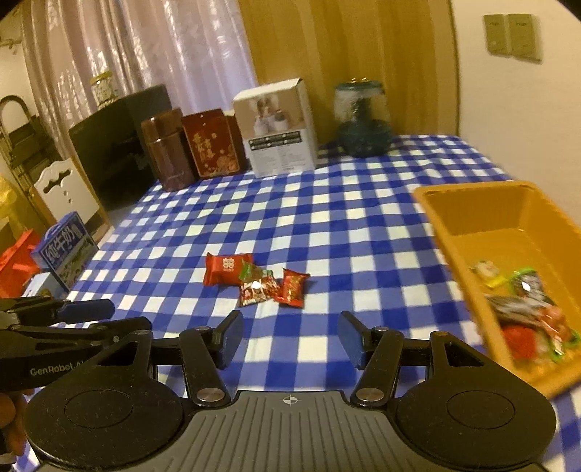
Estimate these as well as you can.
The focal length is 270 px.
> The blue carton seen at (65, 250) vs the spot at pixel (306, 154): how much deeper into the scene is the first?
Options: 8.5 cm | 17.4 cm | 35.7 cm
17.4 cm
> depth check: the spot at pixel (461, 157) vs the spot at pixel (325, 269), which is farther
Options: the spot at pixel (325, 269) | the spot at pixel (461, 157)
the spot at pixel (461, 157)
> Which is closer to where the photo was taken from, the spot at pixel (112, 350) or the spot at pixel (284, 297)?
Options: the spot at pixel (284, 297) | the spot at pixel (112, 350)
the spot at pixel (112, 350)
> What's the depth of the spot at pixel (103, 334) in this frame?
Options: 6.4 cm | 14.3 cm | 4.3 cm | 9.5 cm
14.3 cm
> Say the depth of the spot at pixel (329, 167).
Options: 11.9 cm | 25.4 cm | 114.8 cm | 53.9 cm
53.9 cm
